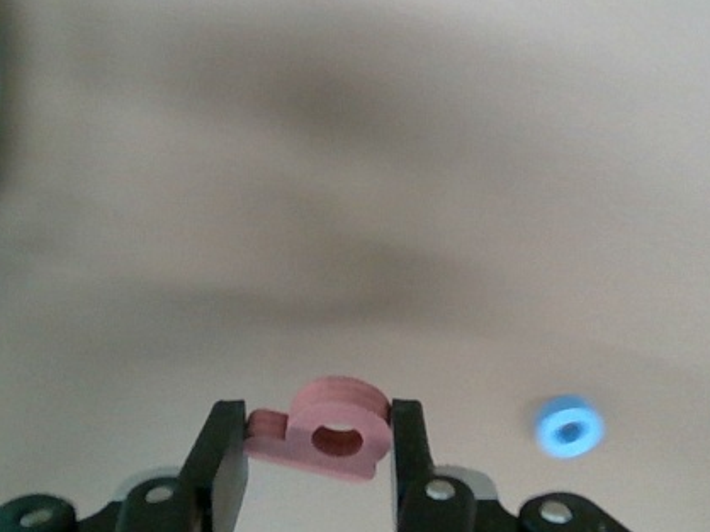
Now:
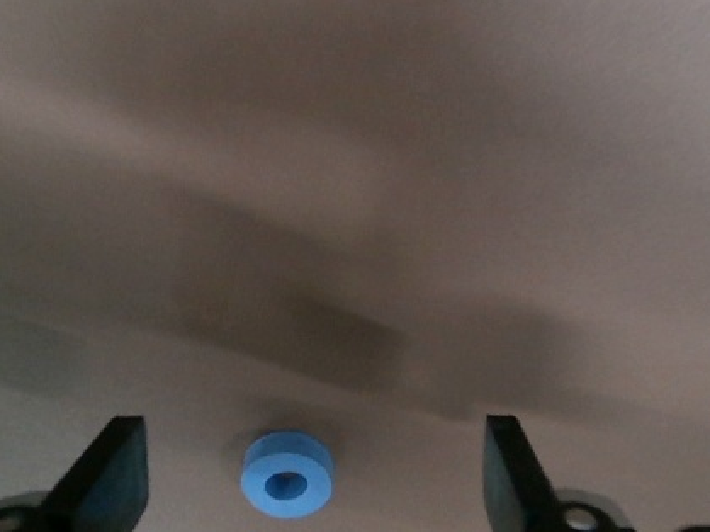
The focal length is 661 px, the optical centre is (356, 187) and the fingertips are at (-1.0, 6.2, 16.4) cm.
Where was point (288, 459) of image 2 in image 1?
[567, 416]
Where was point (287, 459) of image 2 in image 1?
[567, 416]
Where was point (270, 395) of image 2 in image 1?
[543, 369]
